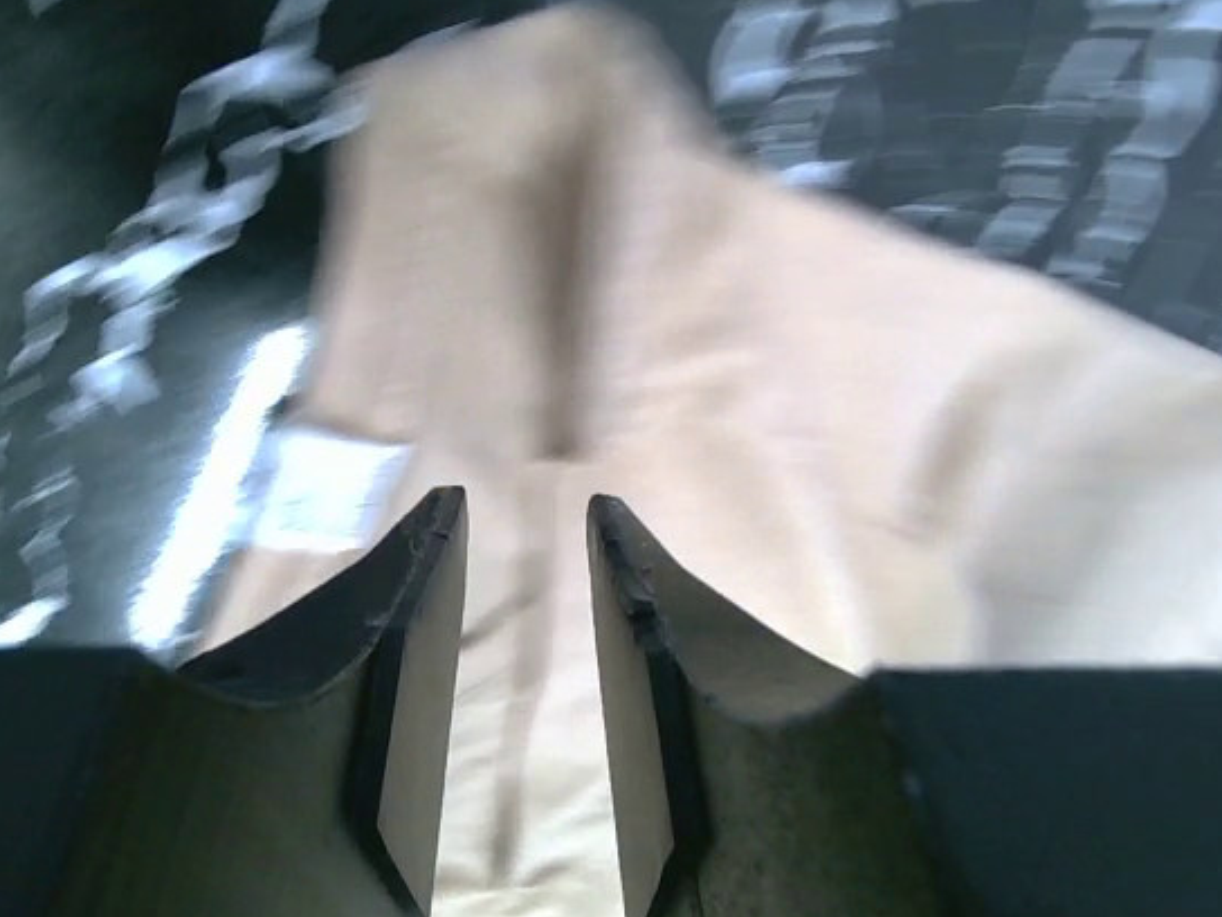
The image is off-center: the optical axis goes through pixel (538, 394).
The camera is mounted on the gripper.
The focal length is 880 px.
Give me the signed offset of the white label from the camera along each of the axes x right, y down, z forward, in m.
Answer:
(-0.052, 0.023, 0.222)
